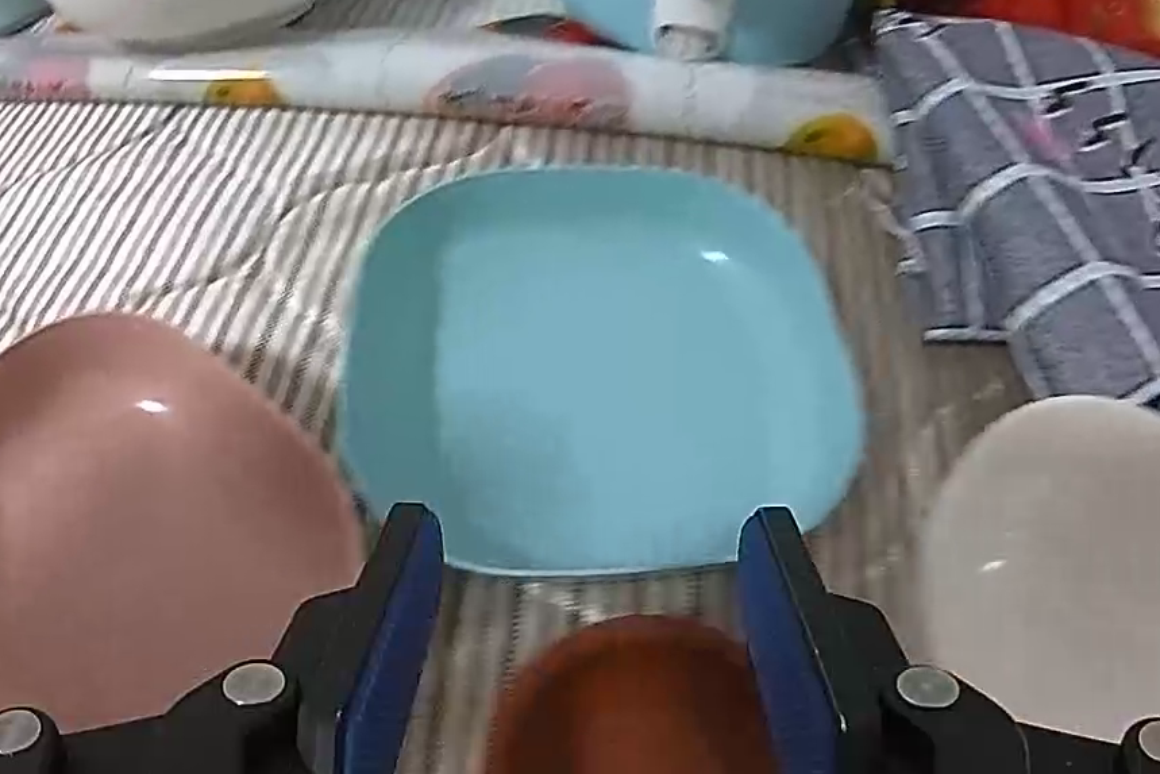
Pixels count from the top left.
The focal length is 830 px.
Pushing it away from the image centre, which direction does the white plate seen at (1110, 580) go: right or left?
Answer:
Right
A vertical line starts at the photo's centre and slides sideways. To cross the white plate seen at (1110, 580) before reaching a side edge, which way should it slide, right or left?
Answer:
Right
